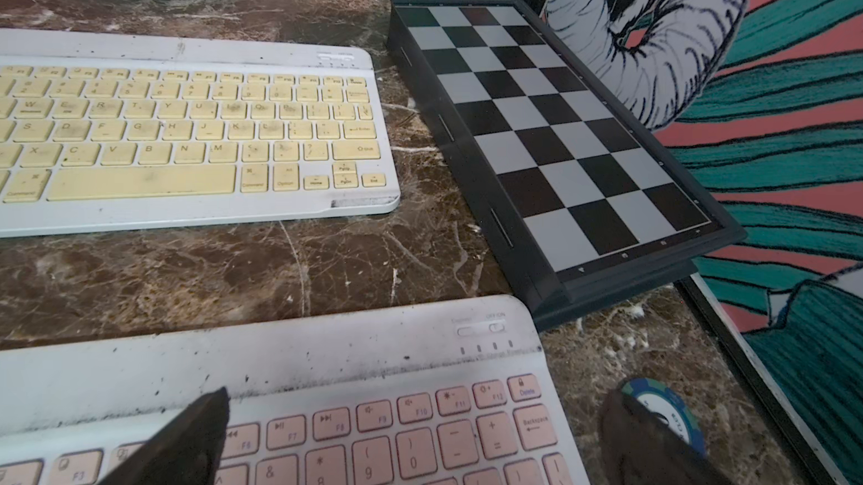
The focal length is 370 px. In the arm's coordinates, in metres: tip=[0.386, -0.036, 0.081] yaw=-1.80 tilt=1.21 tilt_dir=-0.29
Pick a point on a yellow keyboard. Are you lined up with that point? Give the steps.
Yellow keyboard: pixel (51, 128)
Spot straight below the gripper: (385, 462)
Error right in the image ~ -0.194 m
Error up in the image ~ 0.137 m
Image right, in the arm's axes = (cos(yaw), sin(yaw)) = (cos(-1.80), sin(-1.80)) = (-0.227, -0.974)
Image up, in the arm's axes = (-sin(yaw), cos(yaw)) = (0.974, -0.227)
Move = error right * image right + error up * image up = -0.194 * (-0.227, -0.974) + 0.137 * (0.974, -0.227) = (0.177, 0.158) m
Goal = tip + move = (0.386, -0.036) + (0.177, 0.158) = (0.563, 0.122) m
Distance to move = sqrt(0.177**2 + 0.158**2) = 0.237 m
Lined up (within 0.02 m)? 0.237 >= 0.02, so no
